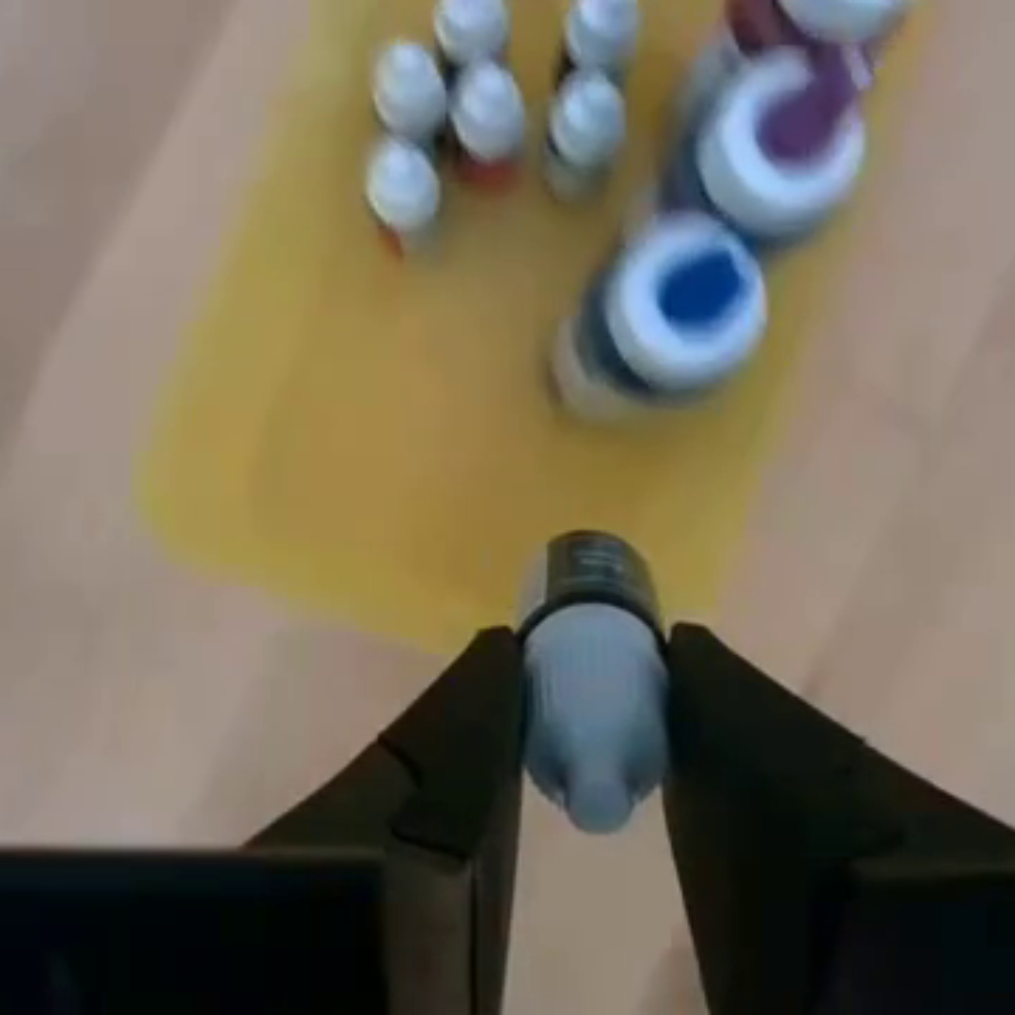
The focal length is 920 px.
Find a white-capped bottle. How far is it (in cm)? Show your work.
Pixel: (587, 125)
Endpoints: (548, 135), (624, 135)
Apparent size = 624 − 548 = 76 px
Actual size ≈ 1.9 cm
Distance from the camera = focal length × actual size / apparent size = 920 × 1.9 / 76 = 23.0 cm
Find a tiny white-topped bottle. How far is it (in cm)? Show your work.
Pixel: (407, 74)
Endpoints: (373, 93), (446, 93)
Apparent size = 446 − 373 = 73 px
Actual size ≈ 1.8 cm
Distance from the camera = focal length × actual size / apparent size = 920 × 1.8 / 73 = 22.7 cm
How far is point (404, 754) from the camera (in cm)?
7.2
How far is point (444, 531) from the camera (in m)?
0.261
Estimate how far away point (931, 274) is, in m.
0.267
